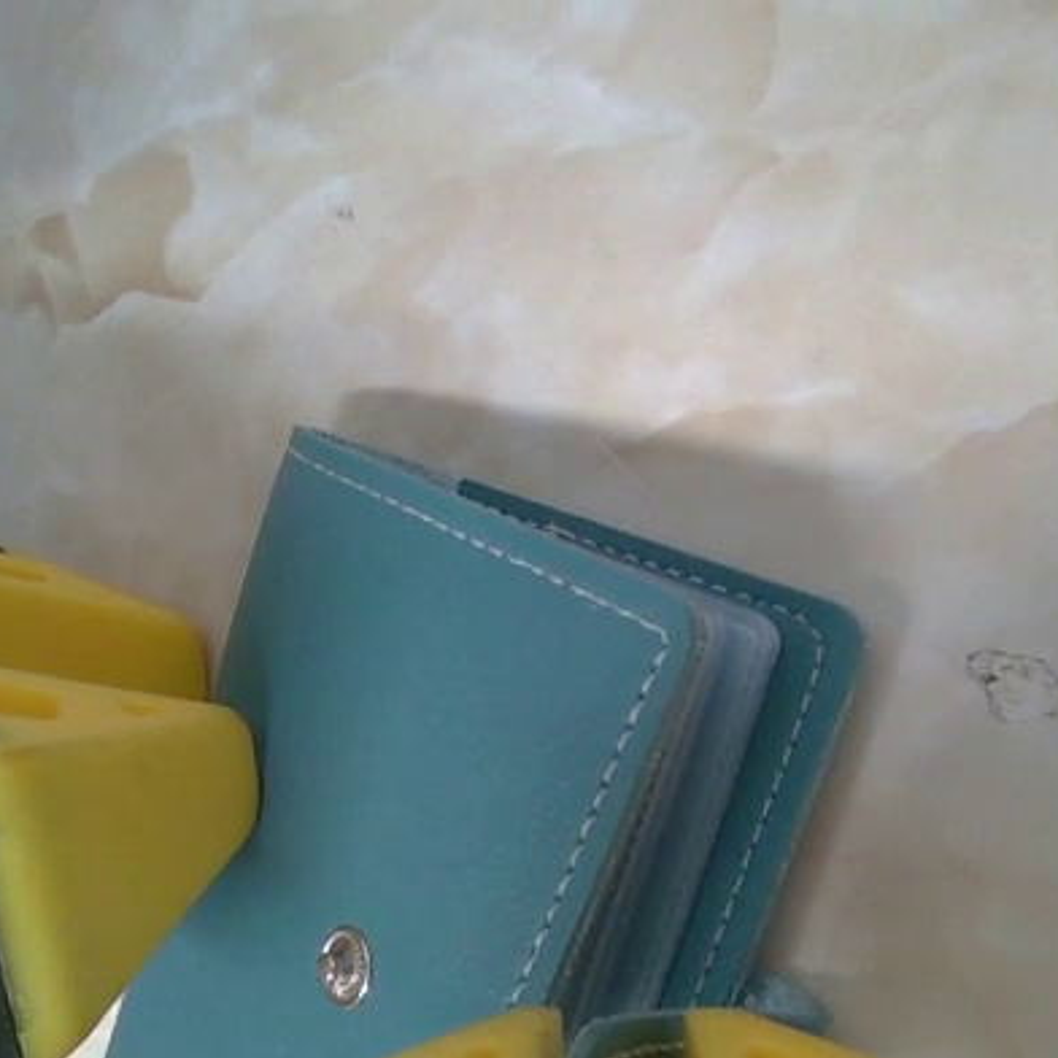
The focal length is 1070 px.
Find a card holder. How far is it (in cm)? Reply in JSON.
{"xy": [543, 730], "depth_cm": 10.4}
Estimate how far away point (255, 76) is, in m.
0.16
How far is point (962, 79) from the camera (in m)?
0.11
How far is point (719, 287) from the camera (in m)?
0.12
